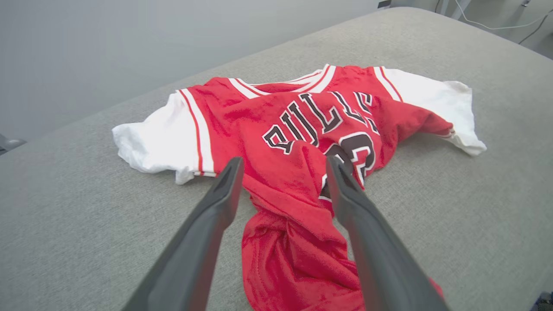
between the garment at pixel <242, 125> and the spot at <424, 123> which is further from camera The garment at pixel <242, 125>
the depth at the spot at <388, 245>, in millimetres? 60 mm
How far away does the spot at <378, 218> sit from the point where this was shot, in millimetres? 69 mm
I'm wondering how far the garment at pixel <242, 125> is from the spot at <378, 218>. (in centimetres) 20.6 cm
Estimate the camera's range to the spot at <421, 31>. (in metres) 0.438 m
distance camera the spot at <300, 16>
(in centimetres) 61.8 cm
